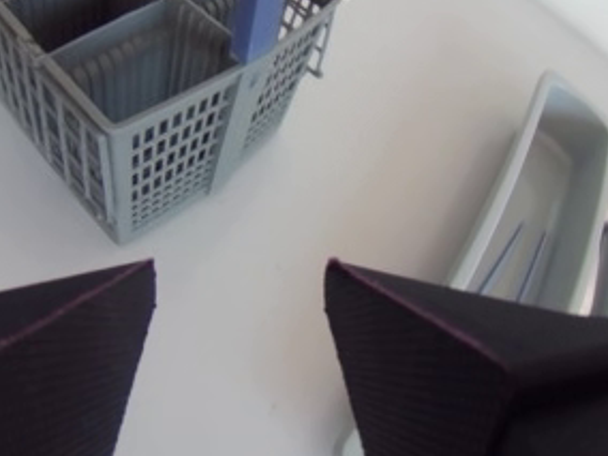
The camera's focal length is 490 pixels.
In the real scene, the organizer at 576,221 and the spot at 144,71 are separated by 32.8 cm, point to point.
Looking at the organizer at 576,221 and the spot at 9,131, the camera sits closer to the spot at 9,131.
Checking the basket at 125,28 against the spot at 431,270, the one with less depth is the basket at 125,28.
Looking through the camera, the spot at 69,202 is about 26.6 cm away.
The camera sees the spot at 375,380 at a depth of 9.6 cm.
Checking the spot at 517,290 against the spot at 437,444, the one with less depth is the spot at 437,444.
